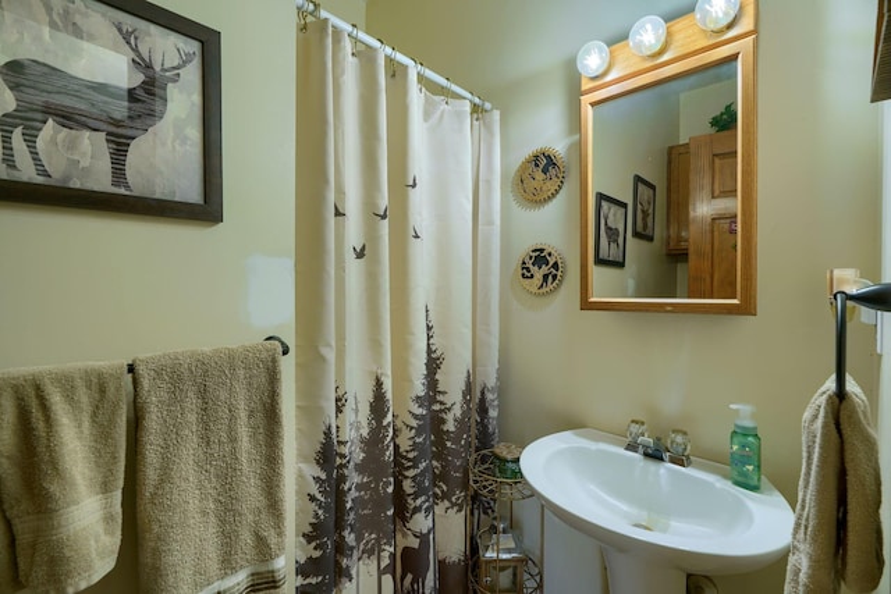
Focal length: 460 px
how far away is the spot at [650, 502] from the spot at [506, 365]
1) 52.2 cm 2) 34.8 cm 3) 78.2 cm
1) 52.2 cm
Say the depth of the decorative sunburst wall disc at [540, 175].
1) 16.6 cm 2) 126.7 cm 3) 64.3 cm 4) 32.6 cm
2) 126.7 cm
Measured from the camera, is the green soap dispenser farther than the spot at [506, 365]?
1) No 2) Yes
1) No
Tell me which of the spot at [128, 146] and the chrome faucet is more distant from the lens.
1) the spot at [128, 146] 2) the chrome faucet
2) the chrome faucet
I need the actual distance from the decorative sunburst wall disc at [540, 175] to the chrome faucet at [657, 445], not the on-screen one.
1) 159.5 cm 2) 74.2 cm
2) 74.2 cm
Is the spot at [222, 458] nearer the camera than the spot at [650, 502], or is it the reverse?
1) the spot at [222, 458] 2) the spot at [650, 502]
1) the spot at [222, 458]
How far apart are the spot at [128, 146] and the green soap dispenser at [745, 450] in real space, point to point?
1) 119.3 cm 2) 173.3 cm 3) 251.8 cm
1) 119.3 cm
